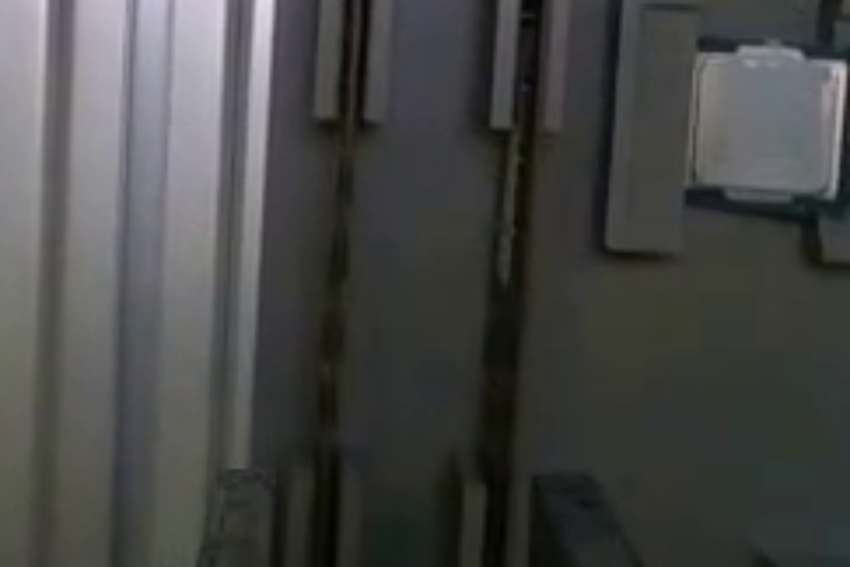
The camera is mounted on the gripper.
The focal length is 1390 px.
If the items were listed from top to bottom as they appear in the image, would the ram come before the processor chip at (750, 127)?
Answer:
no
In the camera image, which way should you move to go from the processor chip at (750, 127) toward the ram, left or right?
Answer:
left
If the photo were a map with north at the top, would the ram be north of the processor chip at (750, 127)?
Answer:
no
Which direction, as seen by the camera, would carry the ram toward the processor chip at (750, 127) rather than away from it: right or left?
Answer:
right
